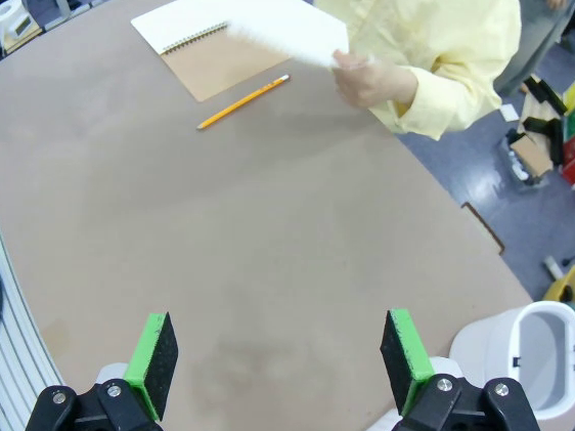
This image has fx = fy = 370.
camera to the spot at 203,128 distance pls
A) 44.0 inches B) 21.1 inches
B)

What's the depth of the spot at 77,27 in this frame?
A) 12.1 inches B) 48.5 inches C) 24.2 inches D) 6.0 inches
C)

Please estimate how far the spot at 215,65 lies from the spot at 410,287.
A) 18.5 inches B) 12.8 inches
A)

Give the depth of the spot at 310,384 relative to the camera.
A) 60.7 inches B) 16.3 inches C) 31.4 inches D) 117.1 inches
B)

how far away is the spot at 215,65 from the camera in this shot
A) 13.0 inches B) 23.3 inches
B)

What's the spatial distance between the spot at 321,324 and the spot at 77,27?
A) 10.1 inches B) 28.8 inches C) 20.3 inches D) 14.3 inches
B)

